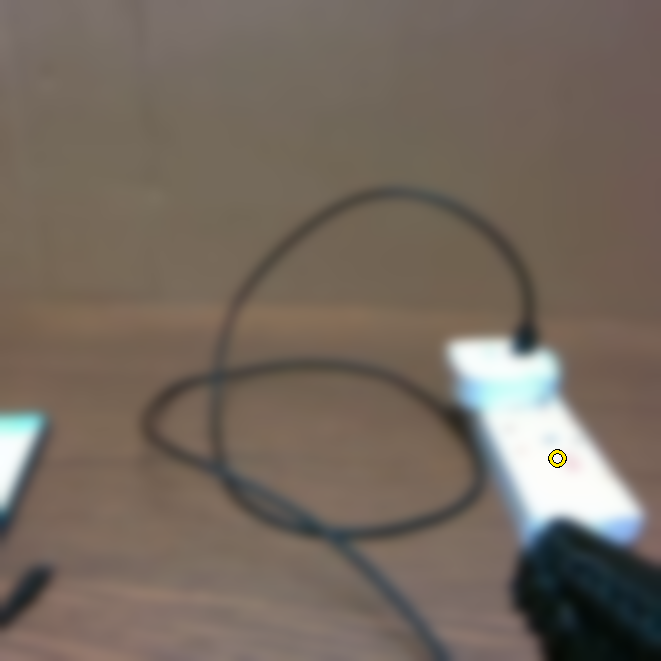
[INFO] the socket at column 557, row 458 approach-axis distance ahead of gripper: 0.218 m
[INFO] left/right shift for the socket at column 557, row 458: 0.182 m to the right
